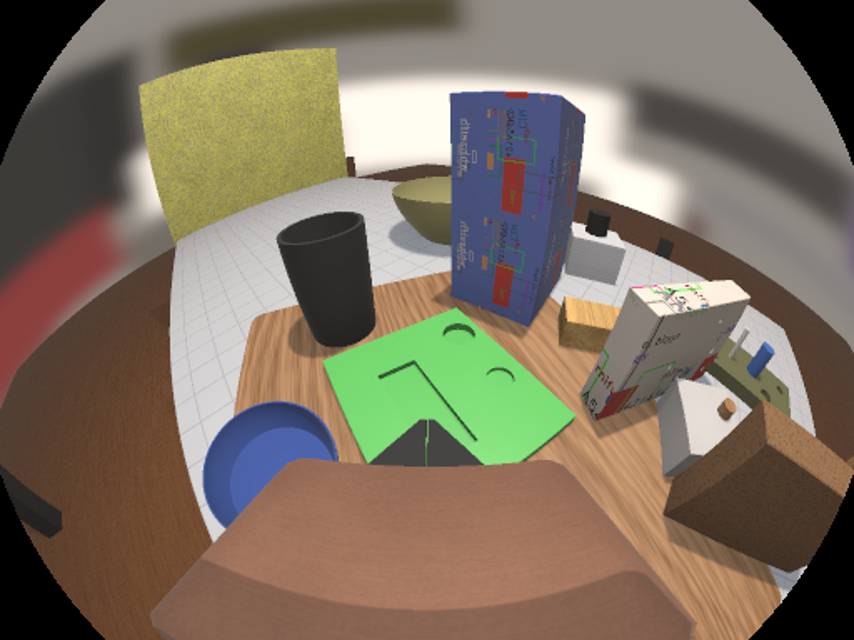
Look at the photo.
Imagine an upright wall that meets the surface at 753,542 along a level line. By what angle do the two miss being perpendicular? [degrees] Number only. 90
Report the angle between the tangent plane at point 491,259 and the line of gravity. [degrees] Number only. 0
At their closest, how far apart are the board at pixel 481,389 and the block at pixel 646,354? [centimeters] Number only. 1.7
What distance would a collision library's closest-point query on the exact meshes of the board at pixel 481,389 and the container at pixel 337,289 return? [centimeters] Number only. 1.3
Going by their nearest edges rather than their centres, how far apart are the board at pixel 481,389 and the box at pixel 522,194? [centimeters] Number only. 2.1
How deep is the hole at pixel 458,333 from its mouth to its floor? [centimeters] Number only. 0.7
